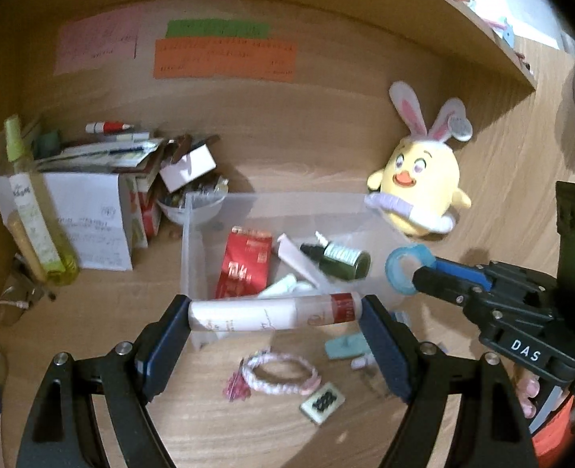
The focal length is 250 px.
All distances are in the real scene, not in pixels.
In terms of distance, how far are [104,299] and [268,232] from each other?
0.227 m

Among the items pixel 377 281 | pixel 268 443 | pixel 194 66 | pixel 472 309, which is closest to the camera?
pixel 472 309

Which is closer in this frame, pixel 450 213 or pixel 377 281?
pixel 377 281

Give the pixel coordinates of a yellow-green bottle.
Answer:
(33,215)

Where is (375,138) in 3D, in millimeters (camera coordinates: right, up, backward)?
(170, 183, -428)

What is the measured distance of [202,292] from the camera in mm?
257

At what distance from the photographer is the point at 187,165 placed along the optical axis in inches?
11.61

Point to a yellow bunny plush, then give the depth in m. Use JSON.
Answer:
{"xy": [417, 199], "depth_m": 0.356}

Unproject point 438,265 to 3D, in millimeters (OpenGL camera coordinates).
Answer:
(115, -24, -160)

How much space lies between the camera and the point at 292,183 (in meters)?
0.445

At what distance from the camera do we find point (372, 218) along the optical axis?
349 mm

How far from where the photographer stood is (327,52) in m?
0.306

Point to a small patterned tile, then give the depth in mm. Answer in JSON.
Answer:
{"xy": [323, 403], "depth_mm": 173}

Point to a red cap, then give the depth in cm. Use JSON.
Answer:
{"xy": [343, 307], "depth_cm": 11.0}

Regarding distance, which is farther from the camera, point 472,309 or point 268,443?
point 268,443

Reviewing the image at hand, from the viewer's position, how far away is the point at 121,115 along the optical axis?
27.5 centimetres

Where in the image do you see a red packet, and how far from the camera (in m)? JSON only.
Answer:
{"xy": [243, 269], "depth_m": 0.282}

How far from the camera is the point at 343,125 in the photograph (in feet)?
1.303

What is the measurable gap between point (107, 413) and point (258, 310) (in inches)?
7.69

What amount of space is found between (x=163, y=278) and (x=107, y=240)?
0.281 ft

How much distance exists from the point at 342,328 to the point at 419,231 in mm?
237

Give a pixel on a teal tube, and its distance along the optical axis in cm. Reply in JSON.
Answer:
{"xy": [345, 345], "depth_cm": 22.7}

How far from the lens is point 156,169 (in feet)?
0.944
